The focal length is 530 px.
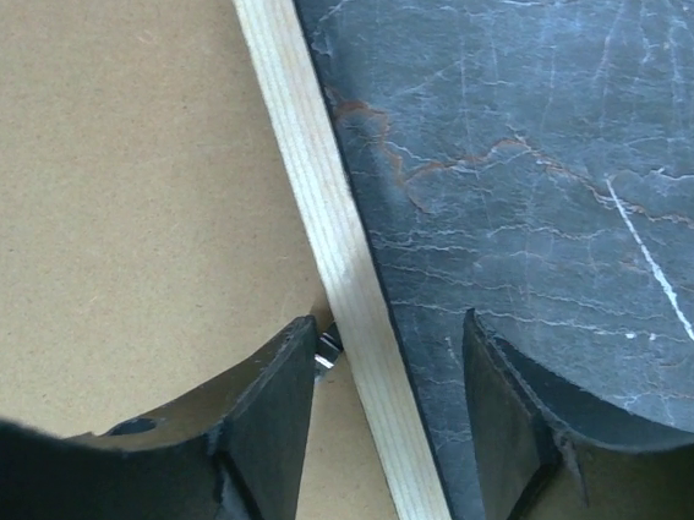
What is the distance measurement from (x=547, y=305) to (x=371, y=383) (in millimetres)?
60

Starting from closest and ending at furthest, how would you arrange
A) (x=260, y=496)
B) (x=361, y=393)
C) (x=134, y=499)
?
1. (x=134, y=499)
2. (x=260, y=496)
3. (x=361, y=393)

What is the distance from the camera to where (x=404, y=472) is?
0.519ft

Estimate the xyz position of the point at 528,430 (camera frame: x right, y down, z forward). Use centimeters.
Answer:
(2.6, 2.5, 7.4)

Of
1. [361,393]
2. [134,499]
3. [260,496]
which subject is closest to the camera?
[134,499]

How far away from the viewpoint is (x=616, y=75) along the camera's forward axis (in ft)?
0.489

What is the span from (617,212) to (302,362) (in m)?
0.104

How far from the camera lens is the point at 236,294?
16.4cm

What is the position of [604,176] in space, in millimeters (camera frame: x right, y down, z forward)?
(77, -25, 153)

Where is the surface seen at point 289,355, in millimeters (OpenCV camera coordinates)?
(-12, 20, 111)

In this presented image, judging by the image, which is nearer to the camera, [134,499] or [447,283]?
[134,499]

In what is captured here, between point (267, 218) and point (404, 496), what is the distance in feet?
0.308

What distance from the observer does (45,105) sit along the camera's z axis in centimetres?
16.1

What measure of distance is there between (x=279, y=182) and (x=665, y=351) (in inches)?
5.13

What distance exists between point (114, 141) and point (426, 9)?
0.098 m

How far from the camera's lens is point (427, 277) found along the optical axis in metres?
0.162

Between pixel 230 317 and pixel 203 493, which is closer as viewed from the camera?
pixel 203 493

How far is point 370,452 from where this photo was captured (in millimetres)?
168

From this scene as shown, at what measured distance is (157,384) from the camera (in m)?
0.170

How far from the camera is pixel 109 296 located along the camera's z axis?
0.167m

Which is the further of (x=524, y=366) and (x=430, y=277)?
(x=430, y=277)

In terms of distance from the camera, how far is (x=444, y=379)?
0.165 m

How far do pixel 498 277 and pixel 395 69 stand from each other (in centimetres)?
6.9
